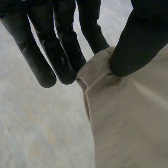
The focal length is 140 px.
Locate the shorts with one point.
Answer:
[139,122]

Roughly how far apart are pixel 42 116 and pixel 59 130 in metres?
0.102

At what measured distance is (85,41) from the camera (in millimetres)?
786

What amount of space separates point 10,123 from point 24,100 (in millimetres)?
118

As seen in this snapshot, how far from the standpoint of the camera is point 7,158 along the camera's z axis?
581mm

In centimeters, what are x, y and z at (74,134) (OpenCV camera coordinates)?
(-4.3, 23.2, 63.2)

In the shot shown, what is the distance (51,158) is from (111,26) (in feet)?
2.572

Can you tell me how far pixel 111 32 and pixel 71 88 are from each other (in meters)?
0.425

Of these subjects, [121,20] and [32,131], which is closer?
[32,131]

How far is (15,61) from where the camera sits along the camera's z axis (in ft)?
2.326

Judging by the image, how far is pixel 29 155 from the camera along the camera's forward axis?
0.592 meters

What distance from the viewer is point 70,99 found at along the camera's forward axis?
26.78 inches

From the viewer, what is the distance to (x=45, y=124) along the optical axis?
0.635 meters

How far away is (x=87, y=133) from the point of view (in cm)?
63.7

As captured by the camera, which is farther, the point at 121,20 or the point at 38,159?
the point at 121,20

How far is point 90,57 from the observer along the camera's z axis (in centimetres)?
76.4

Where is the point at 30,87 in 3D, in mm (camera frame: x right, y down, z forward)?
(-264, 17, 678)
